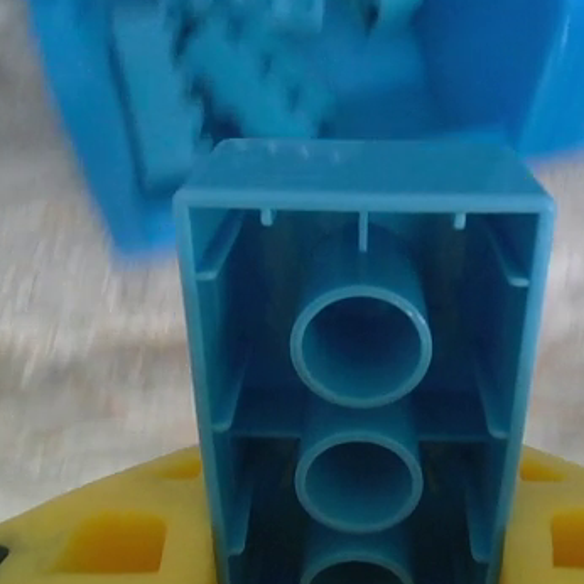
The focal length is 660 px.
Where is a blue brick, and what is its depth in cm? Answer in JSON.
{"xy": [362, 277], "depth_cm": 6.1}
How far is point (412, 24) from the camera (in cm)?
29.0
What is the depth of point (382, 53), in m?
0.288
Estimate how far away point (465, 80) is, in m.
0.256
